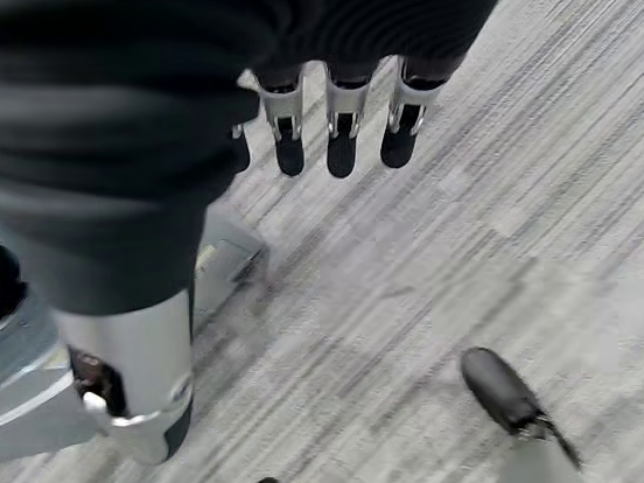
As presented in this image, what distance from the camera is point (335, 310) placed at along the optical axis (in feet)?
2.05

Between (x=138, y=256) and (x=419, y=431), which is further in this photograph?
(x=419, y=431)

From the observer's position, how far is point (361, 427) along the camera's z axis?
0.57 meters

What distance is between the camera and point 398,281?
61.0 centimetres

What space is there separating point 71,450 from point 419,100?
0.92m

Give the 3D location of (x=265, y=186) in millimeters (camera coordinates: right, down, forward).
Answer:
(-115, -112, 739)

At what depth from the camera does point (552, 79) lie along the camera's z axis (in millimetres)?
626

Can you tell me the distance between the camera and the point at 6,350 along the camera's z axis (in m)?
0.42

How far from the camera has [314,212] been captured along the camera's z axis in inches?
27.09

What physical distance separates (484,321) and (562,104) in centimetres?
36.4

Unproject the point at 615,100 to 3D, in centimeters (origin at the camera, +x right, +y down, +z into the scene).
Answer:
(44.4, -21.2, 59.2)

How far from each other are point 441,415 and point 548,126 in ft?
1.56

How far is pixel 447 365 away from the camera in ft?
1.84

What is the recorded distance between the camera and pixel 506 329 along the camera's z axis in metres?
0.55

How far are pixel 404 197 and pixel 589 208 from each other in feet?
0.87

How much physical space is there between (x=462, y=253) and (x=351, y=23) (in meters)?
0.57

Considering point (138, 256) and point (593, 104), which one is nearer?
point (138, 256)

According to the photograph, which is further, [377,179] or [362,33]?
[377,179]

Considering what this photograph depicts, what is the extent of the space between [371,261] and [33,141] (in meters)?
0.60

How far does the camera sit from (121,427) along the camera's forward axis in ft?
0.26

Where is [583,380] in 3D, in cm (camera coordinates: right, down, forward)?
(35.7, 19.1, 51.5)
